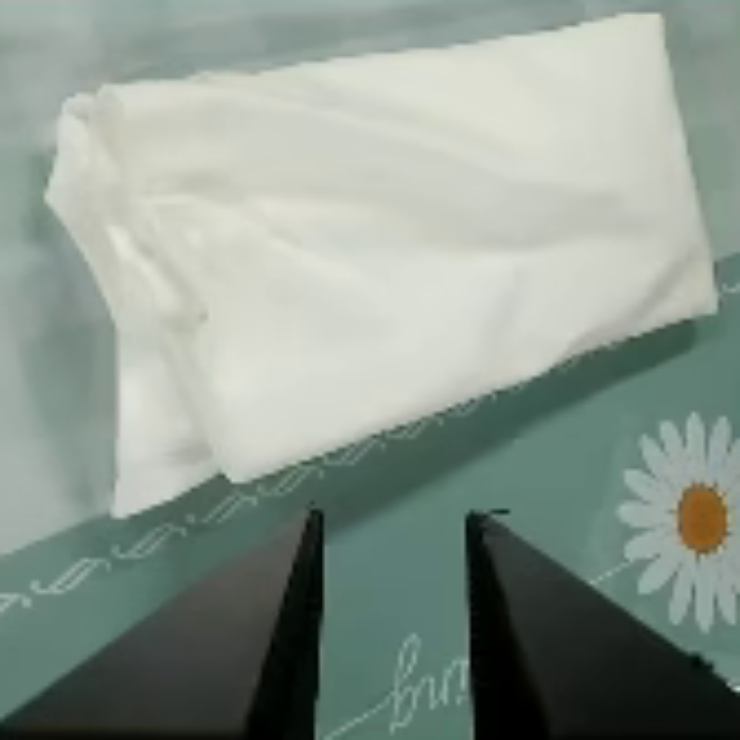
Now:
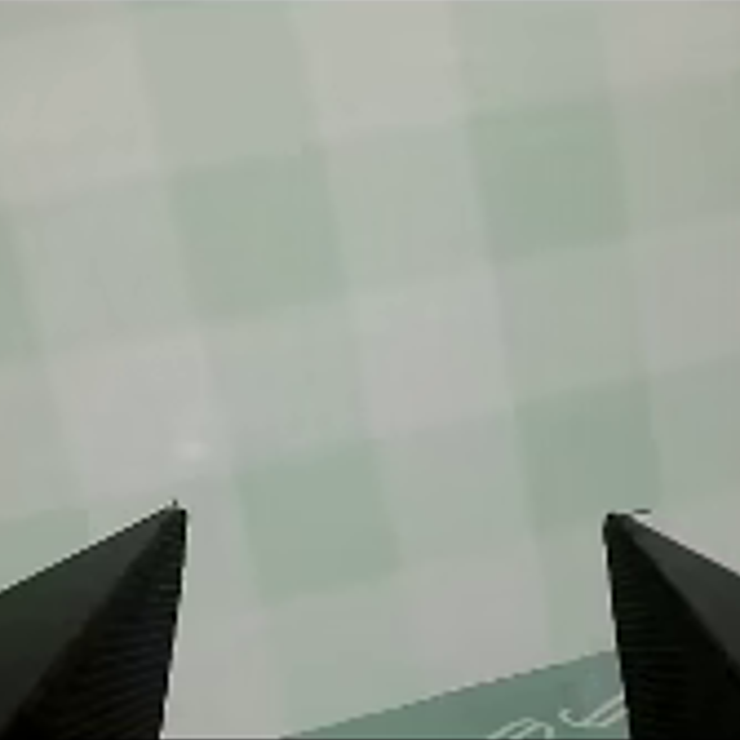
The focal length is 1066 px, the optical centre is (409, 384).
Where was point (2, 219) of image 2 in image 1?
out of view
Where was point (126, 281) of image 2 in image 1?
out of view
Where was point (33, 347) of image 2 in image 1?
out of view
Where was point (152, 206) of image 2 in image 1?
out of view
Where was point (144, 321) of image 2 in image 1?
out of view
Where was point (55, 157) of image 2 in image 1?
out of view
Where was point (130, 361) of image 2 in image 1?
out of view
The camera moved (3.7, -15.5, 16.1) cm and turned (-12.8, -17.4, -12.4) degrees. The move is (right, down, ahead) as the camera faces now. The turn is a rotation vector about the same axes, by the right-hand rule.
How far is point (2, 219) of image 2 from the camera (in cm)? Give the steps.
In image 1: out of view, so can't triangulate
Depth by eye ≈ 25.9 cm
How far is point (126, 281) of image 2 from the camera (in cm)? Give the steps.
In image 1: out of view, so can't triangulate
Depth by eye ≈ 26.7 cm
